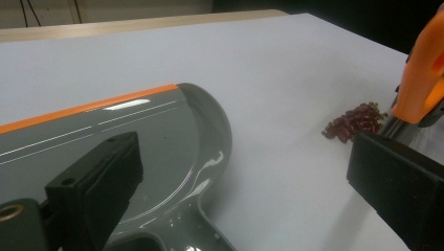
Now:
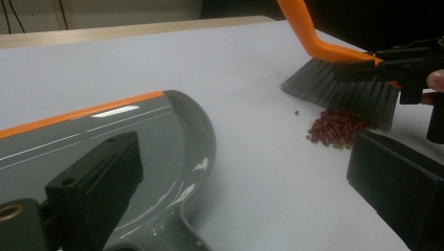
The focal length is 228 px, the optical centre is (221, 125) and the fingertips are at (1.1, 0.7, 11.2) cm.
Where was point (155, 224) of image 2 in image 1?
[172, 215]
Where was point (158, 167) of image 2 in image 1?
[172, 160]
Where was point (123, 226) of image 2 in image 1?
[139, 216]
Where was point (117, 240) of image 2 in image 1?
[136, 230]
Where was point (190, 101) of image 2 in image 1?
[204, 95]
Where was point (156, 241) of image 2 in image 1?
[173, 231]
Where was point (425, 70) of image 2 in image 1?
out of view
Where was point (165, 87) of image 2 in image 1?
[180, 80]
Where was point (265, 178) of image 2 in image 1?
[280, 173]
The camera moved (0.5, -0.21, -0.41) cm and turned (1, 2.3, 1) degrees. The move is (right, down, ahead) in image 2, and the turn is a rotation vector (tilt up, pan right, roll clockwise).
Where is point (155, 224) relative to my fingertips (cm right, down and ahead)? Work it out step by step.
In image 1: (172, 215)
Lens distortion: small
Without the rotation = (172, 215) rotated by (-1, -2.3, -1) degrees = (164, 221)
Parallax in x = 164 - 155 = 9 px, too small to triangulate
Estimated depth: about 14.2 cm
Right of the camera = (x - centre x) * depth / focal length = (155 - 221) * 14.2 / 228 = -4.1 cm
Down from the camera = (y - centre y) * depth / focal length = (224 - 125) * 14.2 / 228 = 6.2 cm
From the fingertips = (right, down, depth) - fingertips = (-4.1, 6.2, 14.2) - (1.1, 0.7, 11.2) = (-5.2, 5.5, 3.0) cm
Would closing now pinch that exact spot? no
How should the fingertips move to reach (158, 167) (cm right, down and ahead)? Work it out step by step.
In image 1: (172, 160)
Lens distortion: small
Without the rotation = (172, 160) rotated by (-1, -2.3, -1) degrees = (163, 165)
Parallax in x = 163 - 158 = 5 px, too small to triangulate
Estimated depth: about 17.9 cm
Right of the camera = (x - centre x) * depth / focal length = (158 - 221) * 17.9 / 228 = -4.9 cm
Down from the camera = (y - centre y) * depth / focal length = (167 - 125) * 17.9 / 228 = 3.3 cm
From the fingertips = (right, down, depth) - fingertips = (-4.9, 3.3, 17.9) - (1.1, 0.7, 11.2) = (-6.0, 2.6, 6.7) cm
Would closing now pinch that exact spot? no
